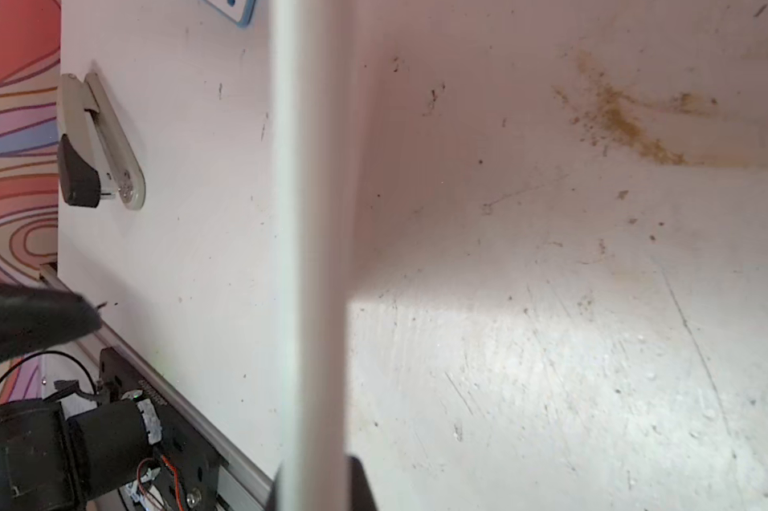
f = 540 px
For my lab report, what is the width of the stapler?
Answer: about 0.057 m
